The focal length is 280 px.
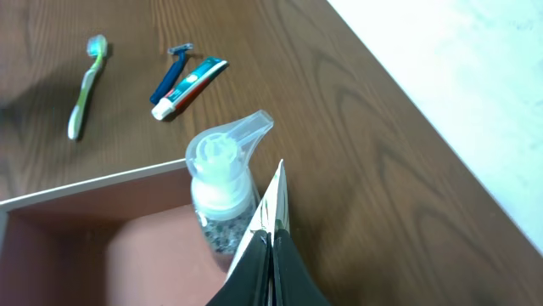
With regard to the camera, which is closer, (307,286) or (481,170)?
(307,286)

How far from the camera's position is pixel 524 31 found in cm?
27.6

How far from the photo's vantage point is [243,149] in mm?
162

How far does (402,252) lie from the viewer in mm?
301

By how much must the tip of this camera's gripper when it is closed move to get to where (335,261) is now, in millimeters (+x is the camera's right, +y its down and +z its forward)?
(71, 81, 196)

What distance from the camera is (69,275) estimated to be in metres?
0.26

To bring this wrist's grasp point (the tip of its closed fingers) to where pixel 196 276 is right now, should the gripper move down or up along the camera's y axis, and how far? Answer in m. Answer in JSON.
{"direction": "down", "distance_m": 0.088}

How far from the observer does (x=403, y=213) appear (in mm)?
326

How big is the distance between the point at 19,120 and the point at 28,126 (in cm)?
1.8

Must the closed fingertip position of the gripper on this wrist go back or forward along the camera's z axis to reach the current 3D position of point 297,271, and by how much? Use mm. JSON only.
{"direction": "back", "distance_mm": 28}

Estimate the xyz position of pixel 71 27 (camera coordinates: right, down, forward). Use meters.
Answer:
(-0.328, -0.206, 0.453)

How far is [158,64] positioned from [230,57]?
0.369 ft

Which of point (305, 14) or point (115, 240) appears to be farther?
point (305, 14)

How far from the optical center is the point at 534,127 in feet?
0.94

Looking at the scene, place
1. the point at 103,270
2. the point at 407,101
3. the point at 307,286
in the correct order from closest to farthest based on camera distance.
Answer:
1. the point at 307,286
2. the point at 103,270
3. the point at 407,101

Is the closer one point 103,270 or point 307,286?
point 307,286

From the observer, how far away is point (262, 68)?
0.44 metres

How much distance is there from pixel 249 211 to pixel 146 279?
0.474ft

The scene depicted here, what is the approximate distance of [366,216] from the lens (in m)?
0.32

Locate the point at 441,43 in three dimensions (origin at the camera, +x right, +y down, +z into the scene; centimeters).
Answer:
(22.9, -14.3, 36.2)

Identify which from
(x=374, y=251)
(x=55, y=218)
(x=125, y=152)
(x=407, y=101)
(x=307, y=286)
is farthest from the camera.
(x=407, y=101)

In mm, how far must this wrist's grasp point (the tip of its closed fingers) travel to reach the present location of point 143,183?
184

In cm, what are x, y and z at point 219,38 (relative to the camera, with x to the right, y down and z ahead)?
(-8.5, -19.3, 47.1)

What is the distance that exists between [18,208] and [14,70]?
0.985ft

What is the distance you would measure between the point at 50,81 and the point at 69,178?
6.76 inches

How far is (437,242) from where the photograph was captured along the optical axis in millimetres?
311

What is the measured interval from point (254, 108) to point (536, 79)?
0.32 metres
